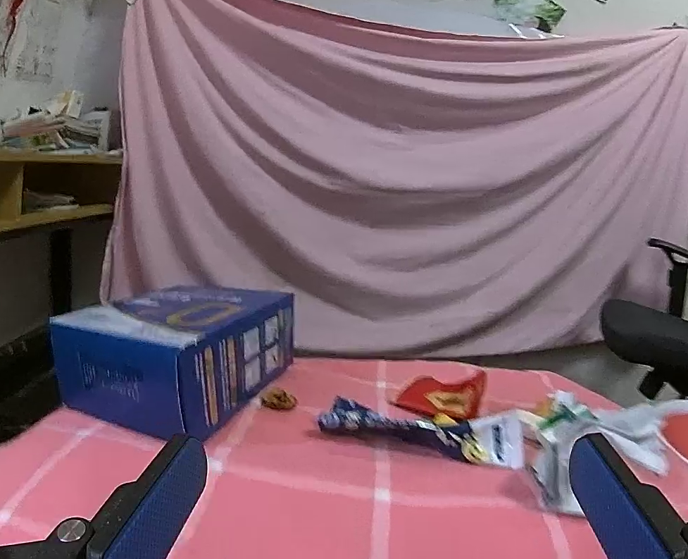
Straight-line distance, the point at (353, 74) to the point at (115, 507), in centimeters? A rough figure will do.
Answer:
118 cm.
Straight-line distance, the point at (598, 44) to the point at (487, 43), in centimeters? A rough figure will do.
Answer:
39 cm.
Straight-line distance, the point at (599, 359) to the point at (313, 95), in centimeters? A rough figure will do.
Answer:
122 cm.
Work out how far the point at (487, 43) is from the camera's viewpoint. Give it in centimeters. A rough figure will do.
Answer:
105 cm.
